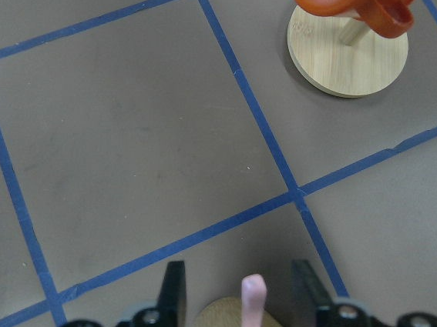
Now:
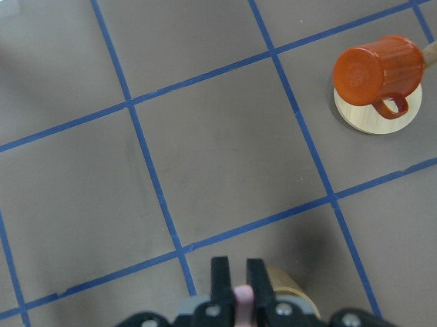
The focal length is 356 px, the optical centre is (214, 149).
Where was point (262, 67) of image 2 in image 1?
[182, 8]
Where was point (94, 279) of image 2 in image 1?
out of view
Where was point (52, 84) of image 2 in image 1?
out of view
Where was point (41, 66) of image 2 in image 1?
out of view
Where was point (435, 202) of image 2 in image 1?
out of view
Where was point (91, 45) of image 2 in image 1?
out of view
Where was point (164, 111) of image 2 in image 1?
[30, 75]
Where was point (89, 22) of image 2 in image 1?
out of view
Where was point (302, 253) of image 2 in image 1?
hidden
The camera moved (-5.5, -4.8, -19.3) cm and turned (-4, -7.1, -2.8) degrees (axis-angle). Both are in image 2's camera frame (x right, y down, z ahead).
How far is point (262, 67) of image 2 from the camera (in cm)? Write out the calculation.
Match in image 1: (182, 8)
Lens distortion: small
Without the rotation = (182, 8) rotated by (4, 7.1, 2.8) degrees = (234, -22)
Disparity in y = -22 - 67 = -89 px
Pixels from centre = -22 - 149 = -171 px
Depth = (focal length * move down - pixels from centre * move ahead) / disparity = (356 * (-4.8) - (-171) * (-19.3)) / (-89) = (-1708.8 - 3300.3) / (-89) = -5009.1 / (-89) = 56.3 cm
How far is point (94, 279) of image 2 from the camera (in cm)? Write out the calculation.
Match in image 1: out of view, so can't triangulate
Depth by eye: about 52.6 cm
